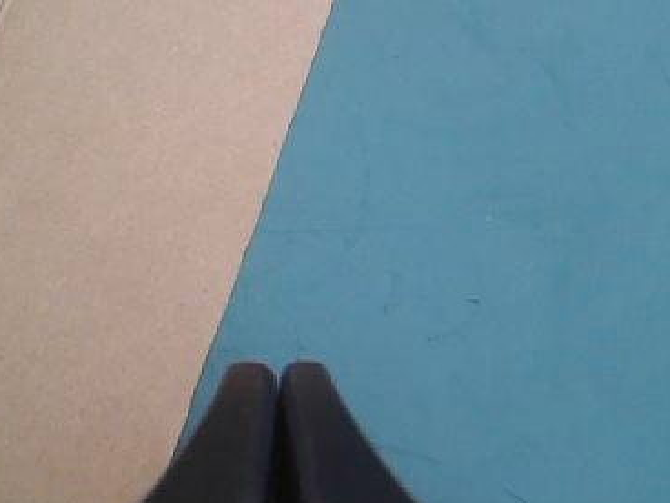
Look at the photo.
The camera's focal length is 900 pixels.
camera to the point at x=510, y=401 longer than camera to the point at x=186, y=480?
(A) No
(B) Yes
(B) Yes

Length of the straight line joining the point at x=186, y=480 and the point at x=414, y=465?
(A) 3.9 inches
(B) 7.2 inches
(B) 7.2 inches

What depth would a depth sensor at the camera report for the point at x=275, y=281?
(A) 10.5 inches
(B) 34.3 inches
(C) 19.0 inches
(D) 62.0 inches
(A) 10.5 inches

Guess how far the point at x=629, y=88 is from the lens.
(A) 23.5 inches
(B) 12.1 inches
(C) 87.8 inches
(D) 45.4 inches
(B) 12.1 inches

